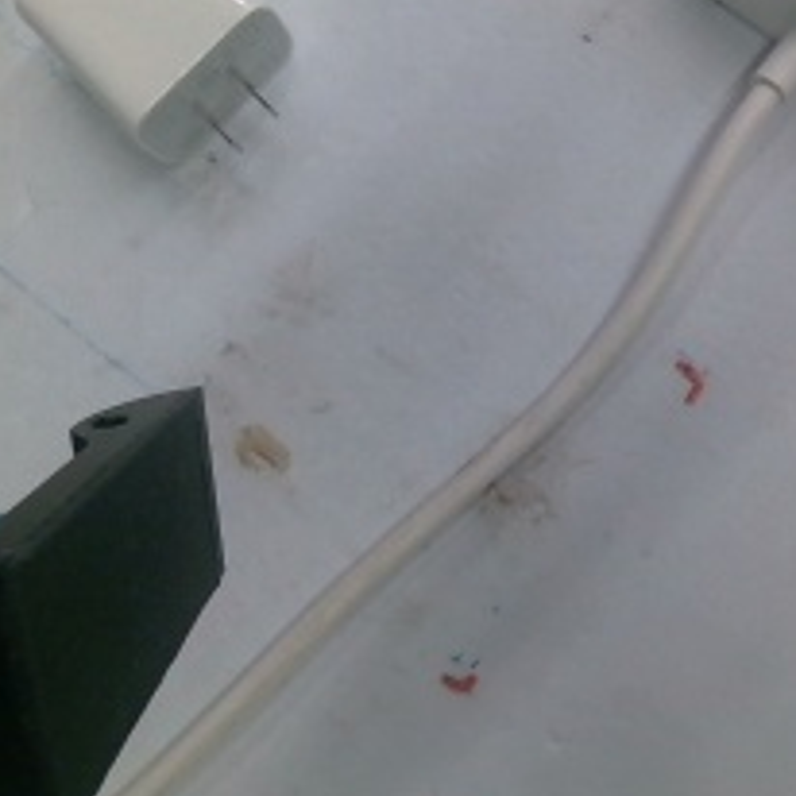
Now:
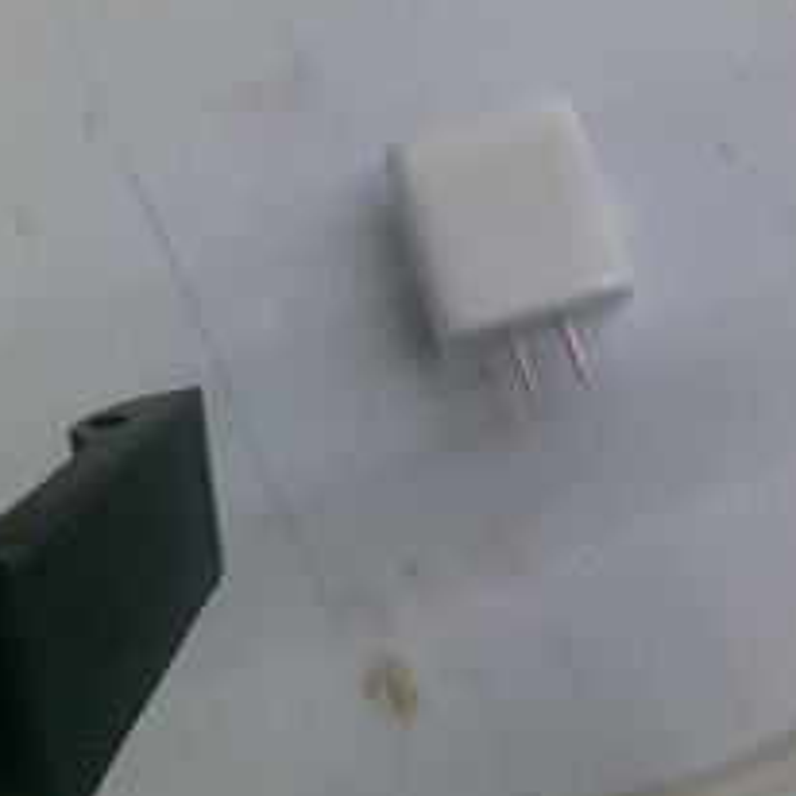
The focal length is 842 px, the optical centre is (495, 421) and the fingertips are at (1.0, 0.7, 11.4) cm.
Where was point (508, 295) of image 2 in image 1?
[167, 72]
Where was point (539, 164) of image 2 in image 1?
out of view
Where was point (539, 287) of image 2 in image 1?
[192, 52]
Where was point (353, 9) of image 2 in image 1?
out of view
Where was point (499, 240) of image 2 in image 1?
[137, 27]
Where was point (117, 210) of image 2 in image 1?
out of view
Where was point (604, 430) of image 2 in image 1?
[331, 156]
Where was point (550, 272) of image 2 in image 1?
[195, 32]
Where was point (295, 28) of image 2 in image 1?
out of view
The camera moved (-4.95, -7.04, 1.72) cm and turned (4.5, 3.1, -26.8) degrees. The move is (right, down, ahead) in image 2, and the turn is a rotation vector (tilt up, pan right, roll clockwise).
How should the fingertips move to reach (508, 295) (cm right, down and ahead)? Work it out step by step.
In image 1: (167, 72)
Lens distortion: small
With the camera's turn undone = (167, 72) rotated by (-4.5, -3.1, 26.8) degrees = (304, 23)
Shift in y = 23 - 295 = -272 px
Pixels from centre = 23 - 421 = -398 px
Depth = (focal length * move down - pixels from centre * move ahead) / shift = (842 * (-7.04) - (-398) * 1.72) / (-272) = (-5927.68 - (-684.56)) / (-272) = -5243.12 / (-272) = 19.3 cm
Right of the camera = (x - centre x) * depth / focal length = (508 - 495) * 19.3 / 842 = 0.3 cm
Down from the camera = (y - centre y) * depth / focal length = (295 - 421) * 19.3 / 842 = -2.9 cm
Offset = (right, down, depth) - fingertips = (0.3, -2.9, 19.3) - (1.0, 0.7, 11.4) = (-0.7, -3.6, 7.9) cm
Between the fingers? no
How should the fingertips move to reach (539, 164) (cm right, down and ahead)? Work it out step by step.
In image 1: out of view, so can't triangulate
Depth by eye: about 19.0 cm
Right of the camera = (x - centre x) * depth / focal length = (539 - 495) * 19.0 / 842 = 1.0 cm
Down from the camera = (y - centre y) * depth / focal length = (164 - 421) * 19.0 / 842 = -5.8 cm
Offset = (right, down, depth) - fingertips = (1.0, -5.8, 19.0) - (1.0, 0.7, 11.4) = (0.0, -6.5, 7.6) cm
Between the fingers? no
